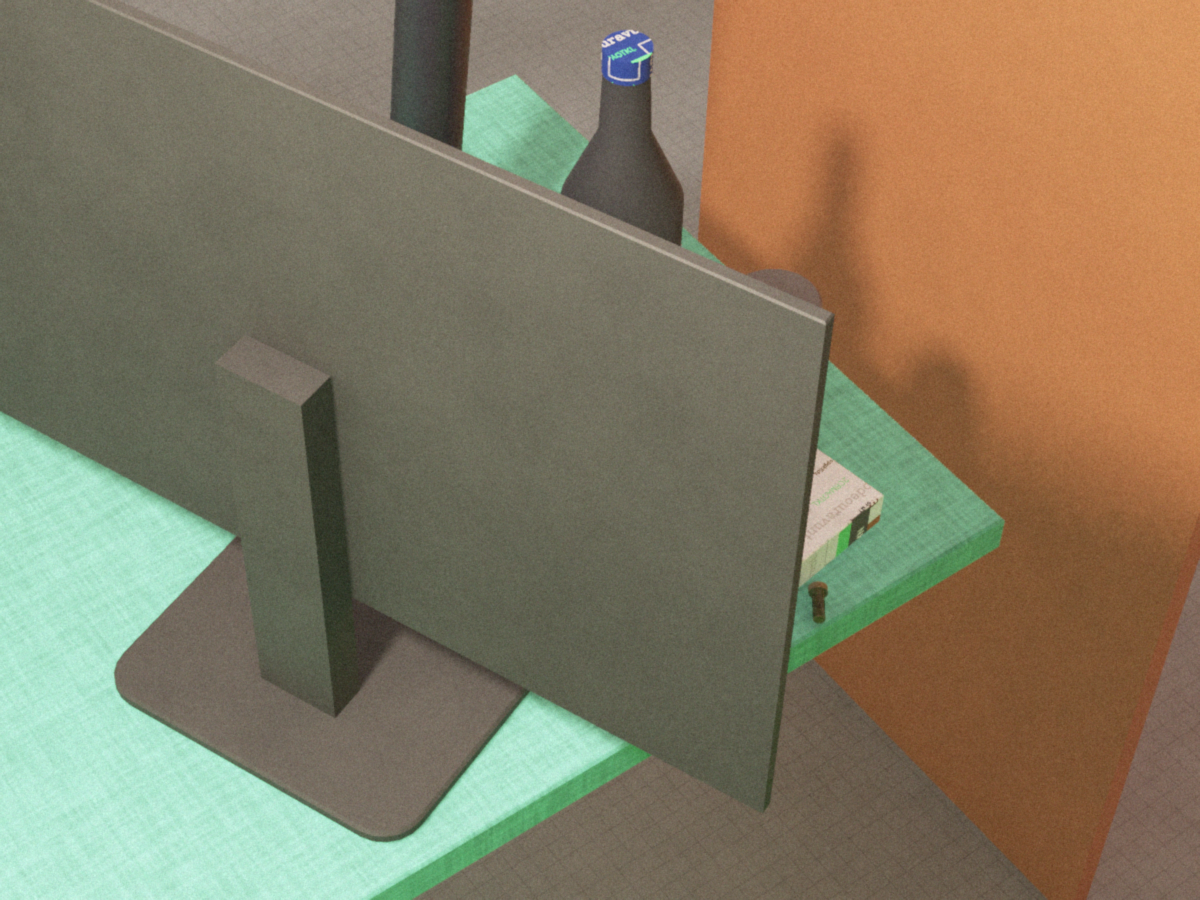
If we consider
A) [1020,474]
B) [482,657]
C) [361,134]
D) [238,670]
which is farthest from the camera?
[1020,474]

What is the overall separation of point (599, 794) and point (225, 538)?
775 millimetres

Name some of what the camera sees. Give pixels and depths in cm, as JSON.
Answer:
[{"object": "monitor", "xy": [398, 423], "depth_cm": 118.6}]

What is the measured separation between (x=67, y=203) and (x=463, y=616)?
306 millimetres

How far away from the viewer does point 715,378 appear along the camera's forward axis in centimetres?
102.5

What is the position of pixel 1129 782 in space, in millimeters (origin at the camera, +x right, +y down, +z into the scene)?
(498, 313, 2189)

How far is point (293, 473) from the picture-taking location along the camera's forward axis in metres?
1.22

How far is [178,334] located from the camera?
124.8cm

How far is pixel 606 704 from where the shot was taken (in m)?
1.25

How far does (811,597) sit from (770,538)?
385 millimetres

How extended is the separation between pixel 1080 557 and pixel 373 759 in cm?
69.5

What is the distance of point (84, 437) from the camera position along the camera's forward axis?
4.529 ft

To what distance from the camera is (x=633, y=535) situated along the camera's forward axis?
3.727 feet

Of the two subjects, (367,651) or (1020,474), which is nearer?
(367,651)

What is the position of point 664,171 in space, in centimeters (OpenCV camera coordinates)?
(3.9, -16.8, 140.2)

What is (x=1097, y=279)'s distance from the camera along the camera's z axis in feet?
5.42

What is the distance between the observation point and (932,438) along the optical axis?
192.4cm

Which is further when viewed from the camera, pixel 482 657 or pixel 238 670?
pixel 238 670
